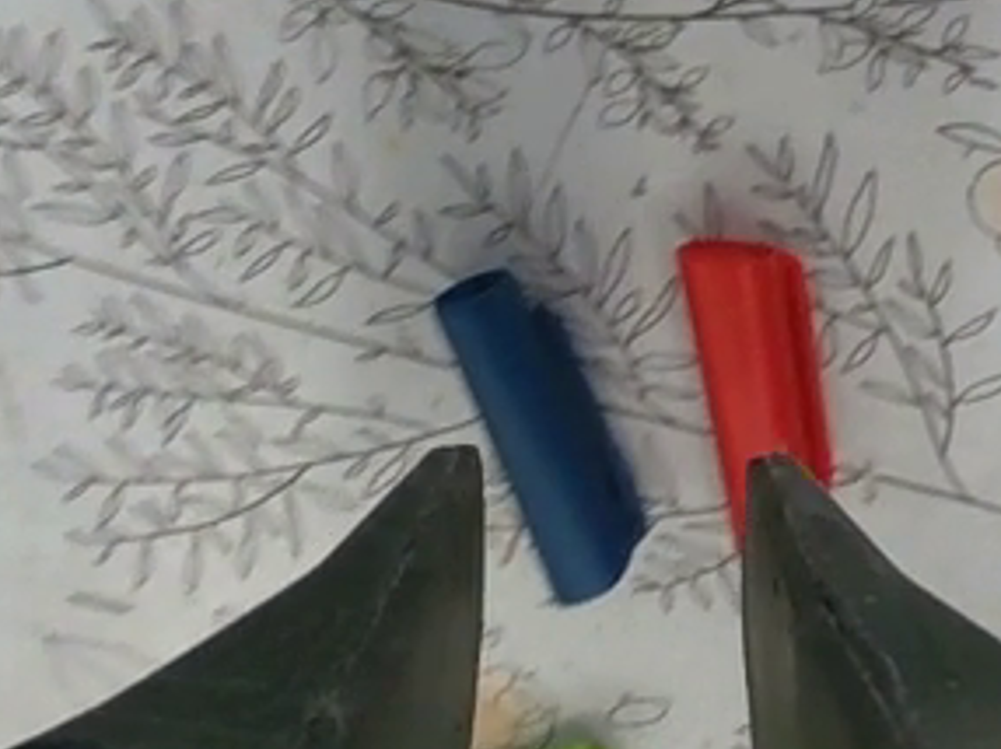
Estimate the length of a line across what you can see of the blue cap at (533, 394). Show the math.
Physical size ≈ 4.2 cm
Endpoints: (481, 273), (613, 581)
Size in the image = sqrt((613 - 481)^2 + (581 - 273)^2) = 335 px
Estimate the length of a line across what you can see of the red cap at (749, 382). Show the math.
Physical size ≈ 1.4 cm
Endpoints: (707, 391), (820, 368)
Size in the image = sqrt((820 - 707)^2 + (391 - 368)^2) = 115 px
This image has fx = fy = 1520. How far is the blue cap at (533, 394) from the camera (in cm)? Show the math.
Depth = focal length * physical size / size in the image = 1520 * 4.2 / 335 = 19.1 cm
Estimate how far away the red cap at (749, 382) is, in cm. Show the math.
Depth = focal length * physical size / size in the image = 1520 * 1.4 / 115 = 18.5 cm
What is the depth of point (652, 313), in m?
0.185
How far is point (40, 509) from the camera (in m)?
0.198
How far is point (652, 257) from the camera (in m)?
0.183
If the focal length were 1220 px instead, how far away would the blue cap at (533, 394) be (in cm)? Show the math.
Depth = focal length * physical size / size in the image = 1220 * 4.2 / 335 = 15.3 cm
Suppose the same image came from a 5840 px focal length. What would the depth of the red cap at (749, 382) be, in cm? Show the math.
Depth = focal length * physical size / size in the image = 5840 * 1.4 / 115 = 71.1 cm
